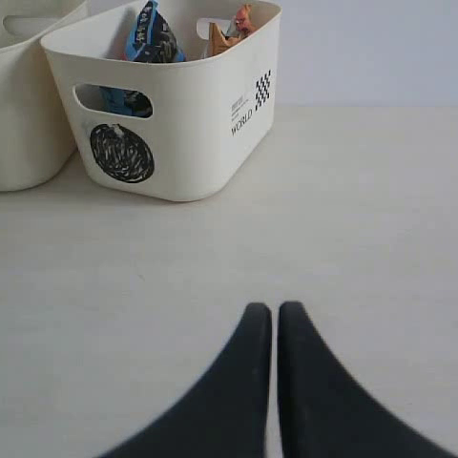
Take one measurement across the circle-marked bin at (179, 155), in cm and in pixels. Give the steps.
Actual size: about 23.2 cm
Edges: (63, 100), (274, 100)
Apparent size = 274 - 63 = 211 px
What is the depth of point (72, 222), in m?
0.442
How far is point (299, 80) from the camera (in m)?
0.647
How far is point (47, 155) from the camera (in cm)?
48.2
